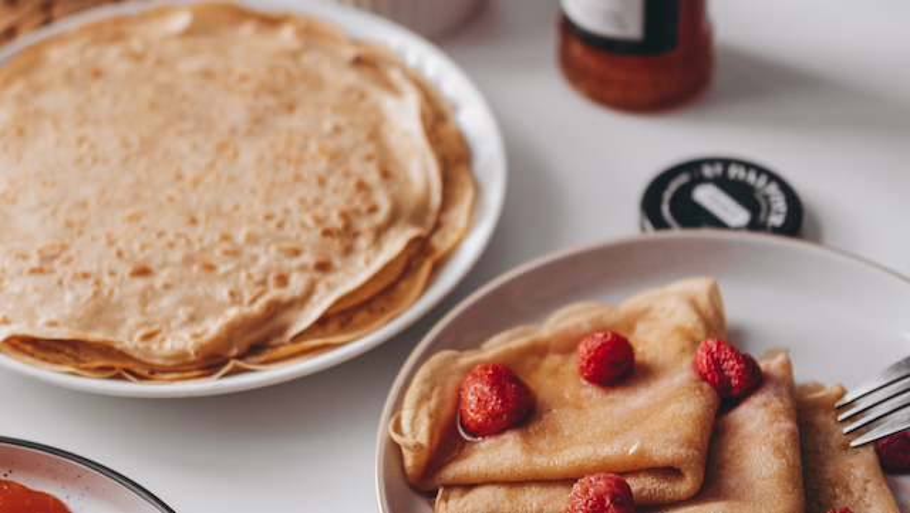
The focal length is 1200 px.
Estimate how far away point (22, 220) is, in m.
0.508
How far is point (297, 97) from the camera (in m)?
0.578
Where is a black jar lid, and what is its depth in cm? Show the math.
Location: (721, 198)
Opposite edges: (644, 195), (799, 202)
Span in the image = sqrt((799 - 644)^2 + (202 - 195)^2) = 155 px
Actual span: about 6.9 cm
Distance = focal length * actual span / span in the image = 1200 * 6.9 / 155 = 53.4 cm
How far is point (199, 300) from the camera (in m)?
0.482
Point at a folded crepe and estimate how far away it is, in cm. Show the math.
Location: (575, 407)
Opposite edges: (395, 441), (725, 333)
Span in the image = sqrt((725 - 395)^2 + (441 - 333)^2) = 347 px
Actual span: about 12.3 cm
Distance = focal length * actual span / span in the image = 1200 * 12.3 / 347 = 42.5 cm
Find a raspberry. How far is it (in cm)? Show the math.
Location: (494, 400)
Opposite edges: (461, 424), (521, 380)
Span in the image = sqrt((521 - 461)^2 + (424 - 380)^2) = 74 px
Actual span: about 2.6 cm
Distance = focal length * actual span / span in the image = 1200 * 2.6 / 74 = 42.2 cm
